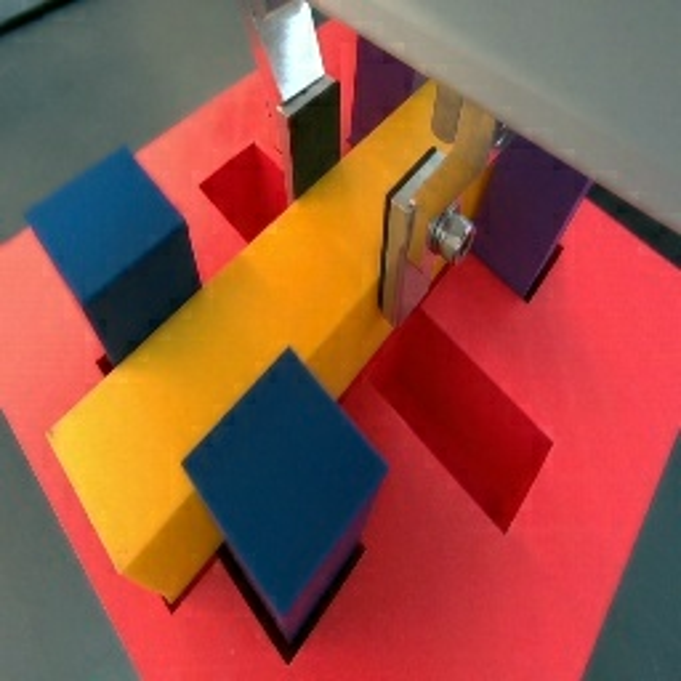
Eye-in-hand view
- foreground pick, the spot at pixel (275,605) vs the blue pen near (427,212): blue pen not visible
- 3D distance between the red board near (570,376) and the spot at pixel (384,99): 11.3 cm
